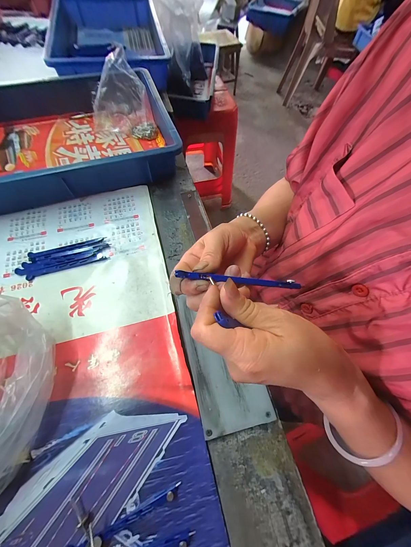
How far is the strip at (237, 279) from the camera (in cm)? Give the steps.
Edge pixels: (174, 274), (301, 285)
Physical span: about 11.9 cm
Apparent span = sqrt((301 - 174)^2 + (285 - 274)^2) = 127 px
Focal length: about 210 px
Distance = focal length * physical span / apparent span = 210 * 11.9 / 127 = 19.7 cm
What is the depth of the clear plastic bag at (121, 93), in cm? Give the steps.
Edge pixels: (119, 46), (147, 140)
Physical span: about 20.8 cm
Apparent span = sqrt((147 - 119)^2 + (140 - 46)^2) = 98 px
Distance = focal length * physical span / apparent span = 210 * 20.8 / 98 = 44.6 cm
